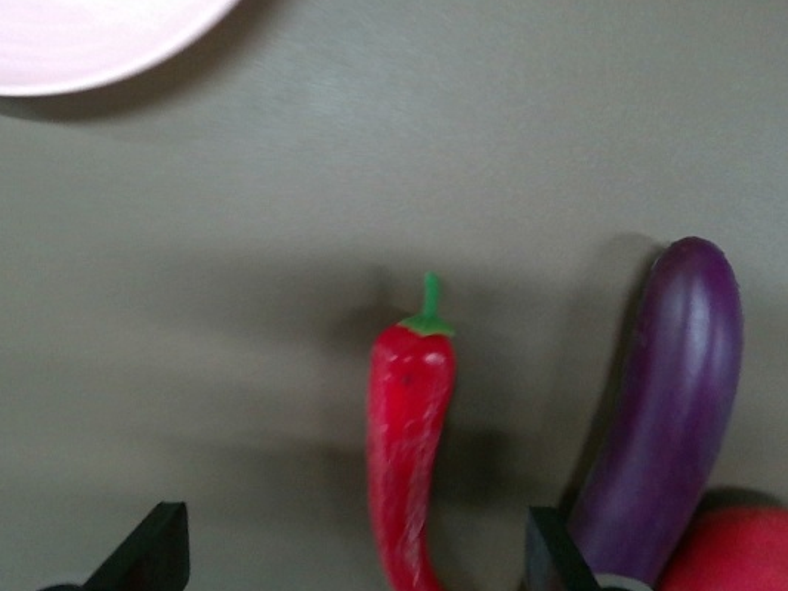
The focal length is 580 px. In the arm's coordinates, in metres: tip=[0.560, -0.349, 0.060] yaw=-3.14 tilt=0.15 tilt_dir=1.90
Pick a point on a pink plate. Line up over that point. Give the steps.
Pink plate: pixel (21, 16)
Going straight down, the gripper lands at: (360, 416)
Offset right in the picture ≈ -0.107 m
Offset up in the picture ≈ 0.148 m
Picture right, in the arm's axes = (cos(yaw), sin(yaw)) = (cos(-3.14), sin(-3.14)) = (-1.000, -0.002)
Picture up, in the arm's axes = (-sin(yaw), cos(yaw)) = (0.002, -1.000)
Move = offset right * picture right + offset up * picture up = -0.107 * (-1.000, -0.002) + 0.148 * (0.002, -1.000) = (0.107, -0.148) m
Target = tip + move = (0.560, -0.349) + (0.107, -0.148) = (0.667, -0.497) m
Distance to move = sqrt(0.107^2 + (-0.148)^2) = 0.183 m
Lined up before the move (within 0.02 m)? 0.183 >= 0.02, so no
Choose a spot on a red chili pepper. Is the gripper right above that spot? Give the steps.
Red chili pepper: pixel (411, 359)
Going straight down, the gripper lands at: (360, 416)
Offset right in the picture ≈ 0.019 m
Offset up in the picture ≈ 0.031 m
Picture right, in the arm's axes = (cos(yaw), sin(yaw)) = (cos(-3.14), sin(-3.14)) = (-1.000, -0.002)
Picture up, in the arm's axes = (-sin(yaw), cos(yaw)) = (0.002, -1.000)
Move = offset right * picture right + offset up * picture up = 0.019 * (-1.000, -0.002) + 0.031 * (0.002, -1.000) = (-0.019, -0.031) m
Target = tip + move = (0.560, -0.349) + (-0.019, -0.031) = (0.541, -0.380) m
Distance to move = sqrt((-0.019)^2 + (-0.031)^2) = 0.036 m
Lined up (within 0.02 m)? 0.036 >= 0.02, so no
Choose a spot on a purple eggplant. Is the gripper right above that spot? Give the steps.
Purple eggplant: pixel (645, 485)
Going straight down, the gripper lands at: (360, 416)
Offset right in the picture ≈ 0.102 m
Offset up in the picture ≈ -0.016 m
Picture right, in the arm's axes = (cos(yaw), sin(yaw)) = (cos(-3.14), sin(-3.14)) = (-1.000, -0.002)
Picture up, in the arm's axes = (-sin(yaw), cos(yaw)) = (0.002, -1.000)
Move = offset right * picture right + offset up * picture up = 0.102 * (-1.000, -0.002) + (-0.016) * (0.002, -1.000) = (-0.102, 0.016) m
Target = tip + move = (0.560, -0.349) + (-0.102, 0.016) = (0.458, -0.333) m
Distance to move = sqrt((-0.102)^2 + 0.016^2) = 0.103 m
Lined up (within 0.02 m)? 0.103 >= 0.02, so no
